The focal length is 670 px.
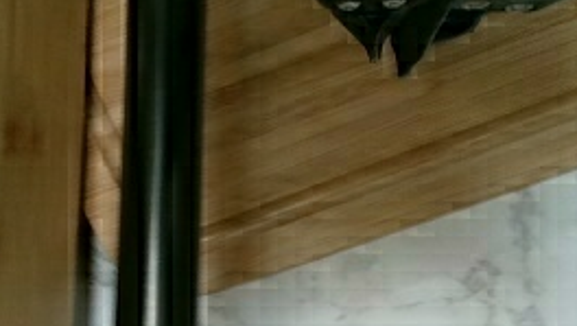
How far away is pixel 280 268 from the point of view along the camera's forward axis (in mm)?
239

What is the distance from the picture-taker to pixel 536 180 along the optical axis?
0.760ft

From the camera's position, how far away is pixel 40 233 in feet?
0.703

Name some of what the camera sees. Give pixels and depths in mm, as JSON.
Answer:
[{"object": "black bar handle", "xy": [160, 193], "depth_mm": 172}]

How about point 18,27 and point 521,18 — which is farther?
point 521,18

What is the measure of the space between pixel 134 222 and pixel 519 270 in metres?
0.141

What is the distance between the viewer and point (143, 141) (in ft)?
0.571

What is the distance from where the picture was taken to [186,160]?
175mm

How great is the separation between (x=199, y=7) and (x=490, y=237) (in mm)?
132

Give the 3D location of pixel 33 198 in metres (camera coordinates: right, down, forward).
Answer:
(-0.080, 0.011, 0.210)

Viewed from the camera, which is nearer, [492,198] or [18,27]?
[18,27]

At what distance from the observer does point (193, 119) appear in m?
0.178

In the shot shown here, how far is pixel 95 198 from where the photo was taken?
9.82 inches

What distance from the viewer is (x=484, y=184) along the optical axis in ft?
0.765

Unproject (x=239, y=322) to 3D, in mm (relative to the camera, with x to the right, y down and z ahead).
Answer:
(-18, 60, 250)

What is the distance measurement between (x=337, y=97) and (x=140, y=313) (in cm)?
11.2

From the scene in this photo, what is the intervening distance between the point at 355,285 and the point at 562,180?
0.268 feet
